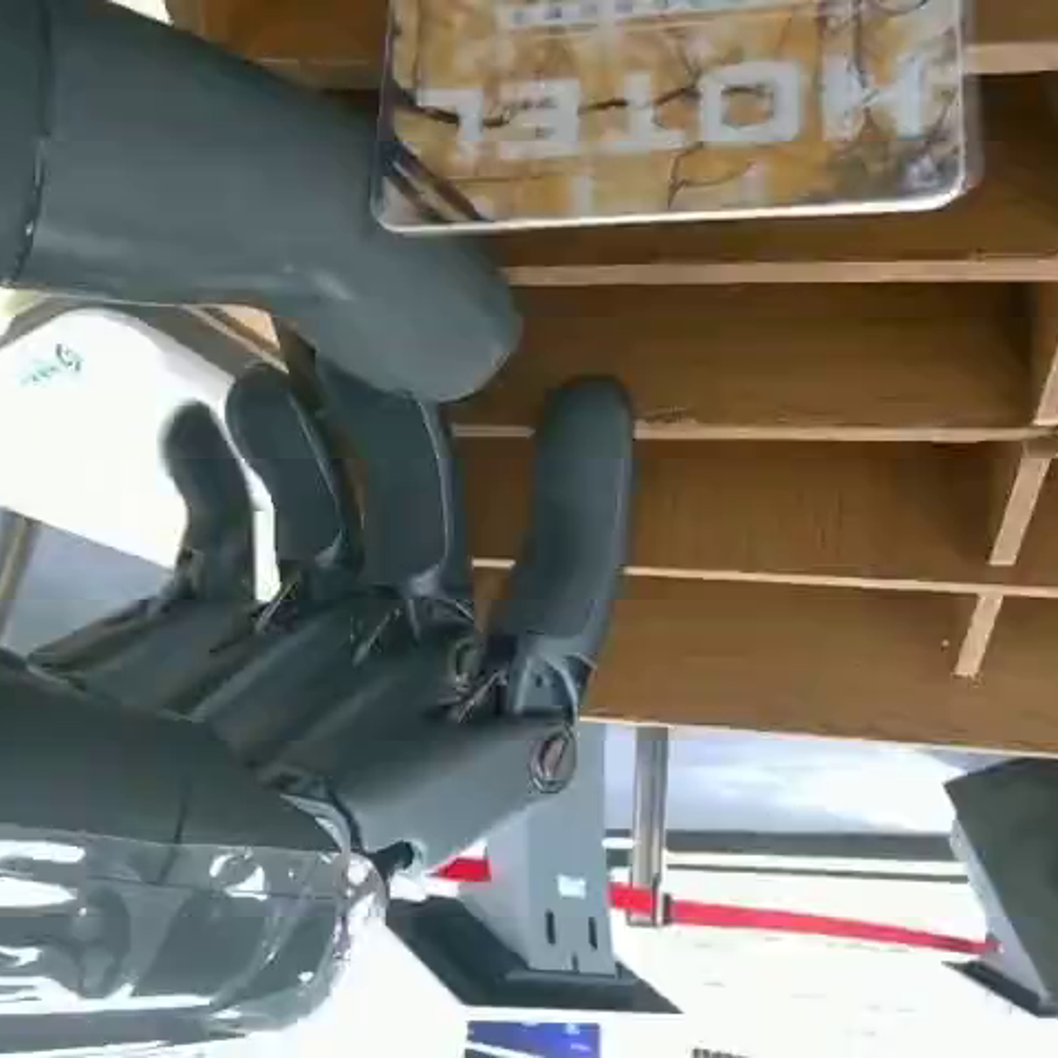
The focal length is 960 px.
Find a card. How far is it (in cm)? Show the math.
Location: (671, 111)
Opposite edges: (380, 116), (973, 116)
Size in pixels = 973 - 380 = 593 px
Physical size ~ 5.8 cm
Depth = focal length * physical size / size in pixels = 960 * 5.8 / 593 = 9.4 cm
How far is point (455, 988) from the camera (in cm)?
131.8
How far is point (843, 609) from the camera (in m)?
0.168
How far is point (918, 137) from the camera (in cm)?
8.7
